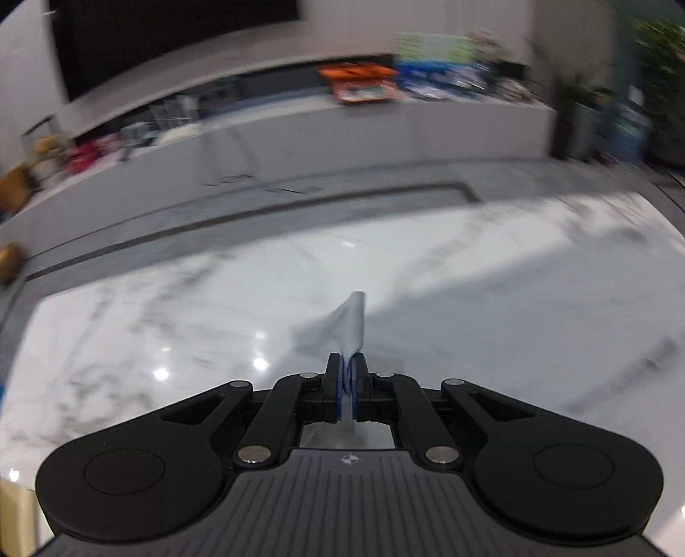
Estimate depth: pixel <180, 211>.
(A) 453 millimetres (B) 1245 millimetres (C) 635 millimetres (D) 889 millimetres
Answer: B
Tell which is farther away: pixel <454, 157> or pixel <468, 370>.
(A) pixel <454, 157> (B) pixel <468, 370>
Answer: A
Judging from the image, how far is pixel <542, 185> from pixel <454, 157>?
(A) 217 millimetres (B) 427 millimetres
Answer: B
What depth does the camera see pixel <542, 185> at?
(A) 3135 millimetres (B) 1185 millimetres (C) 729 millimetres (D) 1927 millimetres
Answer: B
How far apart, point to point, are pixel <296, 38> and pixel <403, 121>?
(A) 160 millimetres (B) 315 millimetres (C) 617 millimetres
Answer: C
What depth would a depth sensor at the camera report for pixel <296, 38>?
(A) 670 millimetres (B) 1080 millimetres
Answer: B
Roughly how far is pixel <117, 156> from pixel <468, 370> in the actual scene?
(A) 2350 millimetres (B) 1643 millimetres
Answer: B
